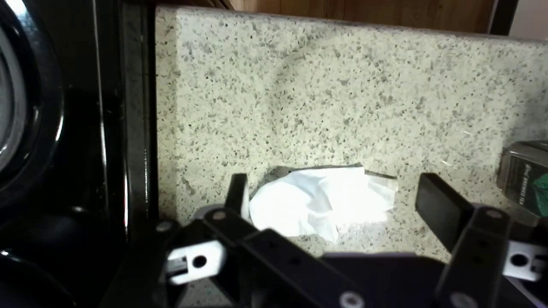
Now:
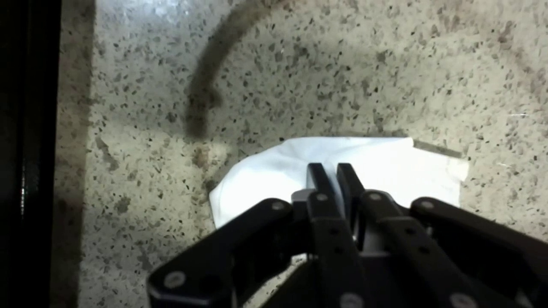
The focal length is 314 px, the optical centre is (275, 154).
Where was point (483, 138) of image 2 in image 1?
[408, 164]
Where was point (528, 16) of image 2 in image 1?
[432, 93]
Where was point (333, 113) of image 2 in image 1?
[319, 155]
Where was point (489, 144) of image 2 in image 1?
[412, 167]
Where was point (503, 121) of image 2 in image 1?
[420, 154]
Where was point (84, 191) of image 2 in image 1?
[177, 207]
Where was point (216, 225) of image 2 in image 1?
[255, 221]
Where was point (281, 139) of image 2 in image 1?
[289, 172]
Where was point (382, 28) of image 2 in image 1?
[346, 106]
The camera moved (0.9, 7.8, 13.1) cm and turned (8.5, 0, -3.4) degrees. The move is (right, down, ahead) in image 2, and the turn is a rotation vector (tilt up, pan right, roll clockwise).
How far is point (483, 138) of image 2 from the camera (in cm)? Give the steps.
Match in image 1: (408, 164)
Lens distortion: small
With the camera's turn undone = (408, 164) rotated by (-8.5, 0, 3.4) degrees = (408, 219)
Shift in y = 219 - 138 = 81 px
Pixels from centre = 219 - 154 = 65 px
Depth = (focal length * move down - pixels from centre * move ahead) / shift = (314 * 7.8 - 65 * 13.1) / 81 = (2449.2 - 851.5) / 81 = 1597.7 / 81 = 19.7 cm
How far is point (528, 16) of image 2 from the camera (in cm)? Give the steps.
Match in image 1: (432, 93)
Lens distortion: small
With the camera's turn undone = (432, 93) rotated by (-8.5, 0, 3.4) degrees = (432, 150)
Shift in y = 150 - 16 = 134 px
Pixels from centre = 150 - 154 = -4 px
Depth = (focal length * move down - pixels from centre * move ahead) / shift = (314 * 7.8 - (-4) * 13.1) / 134 = (2449.2 - (-52.4)) / 134 = 2501.6 / 134 = 18.7 cm
